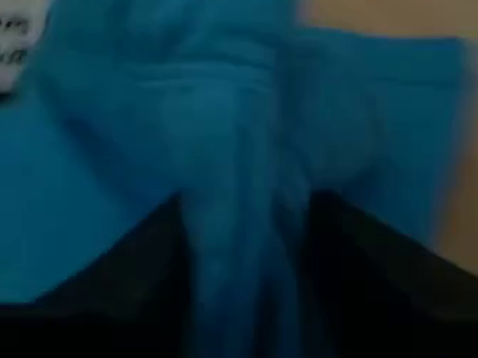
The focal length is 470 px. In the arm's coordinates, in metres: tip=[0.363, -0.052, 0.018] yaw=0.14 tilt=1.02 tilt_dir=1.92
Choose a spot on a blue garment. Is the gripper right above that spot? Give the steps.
Blue garment: pixel (241, 109)
Where the gripper would land: (253, 206)
Error right in the image: about 0.001 m
Error up in the image: about 0.019 m
Image right, in the arm's axes = (cos(yaw), sin(yaw)) = (cos(0.14), sin(0.14)) = (0.990, 0.140)
Image up, in the arm's axes = (-sin(yaw), cos(yaw)) = (-0.140, 0.990)
Move = error right * image right + error up * image up = 0.001 * (0.990, 0.140) + 0.019 * (-0.140, 0.990) = (-0.002, 0.019) m
New position = tip + move = (0.363, -0.052) + (-0.002, 0.019) = (0.361, -0.033) m
Length of the move = sqrt((-0.002)^2 + 0.019^2) = 0.019 m
Lined up (within 0.02 m)? 0.019 < 0.02, so yes
